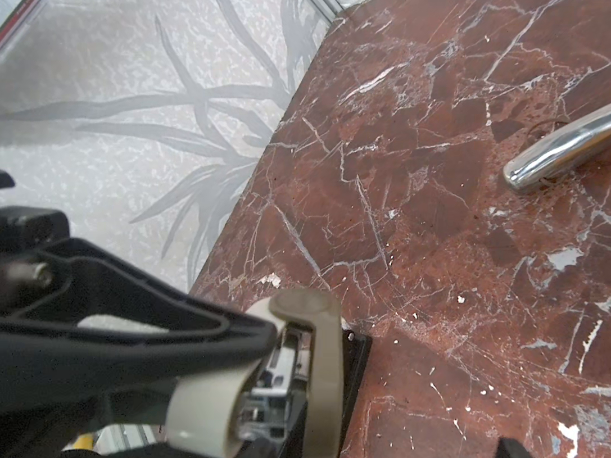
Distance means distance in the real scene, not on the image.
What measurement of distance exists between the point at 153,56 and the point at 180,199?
0.697ft

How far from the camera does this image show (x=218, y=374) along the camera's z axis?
0.103 meters

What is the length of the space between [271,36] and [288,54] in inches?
1.61

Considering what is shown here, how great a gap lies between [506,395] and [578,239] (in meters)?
0.108

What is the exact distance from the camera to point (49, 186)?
0.626 metres

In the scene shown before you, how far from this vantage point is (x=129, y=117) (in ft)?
2.160

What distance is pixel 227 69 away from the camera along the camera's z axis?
716mm

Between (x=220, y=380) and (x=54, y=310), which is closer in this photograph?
(x=220, y=380)

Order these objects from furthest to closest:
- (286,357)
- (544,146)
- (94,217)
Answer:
(94,217) > (544,146) > (286,357)

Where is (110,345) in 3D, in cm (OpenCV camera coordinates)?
(-4.3, 2.5, 9.7)

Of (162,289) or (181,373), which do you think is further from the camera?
(162,289)

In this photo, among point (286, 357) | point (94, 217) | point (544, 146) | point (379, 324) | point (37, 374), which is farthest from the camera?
point (94, 217)

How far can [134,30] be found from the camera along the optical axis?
646 mm

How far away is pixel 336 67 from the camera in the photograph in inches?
24.60

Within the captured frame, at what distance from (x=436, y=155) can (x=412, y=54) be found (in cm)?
17.9

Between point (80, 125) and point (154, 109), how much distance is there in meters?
0.102

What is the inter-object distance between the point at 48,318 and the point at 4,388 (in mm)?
31

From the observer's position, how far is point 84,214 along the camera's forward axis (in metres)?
0.651

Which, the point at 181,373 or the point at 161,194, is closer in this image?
the point at 181,373

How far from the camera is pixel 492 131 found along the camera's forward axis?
0.317m

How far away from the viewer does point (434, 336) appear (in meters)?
0.276

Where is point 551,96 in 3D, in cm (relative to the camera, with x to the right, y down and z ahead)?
(20.5, -10.4, 28.5)

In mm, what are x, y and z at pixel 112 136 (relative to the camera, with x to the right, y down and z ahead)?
(-282, -131, 652)
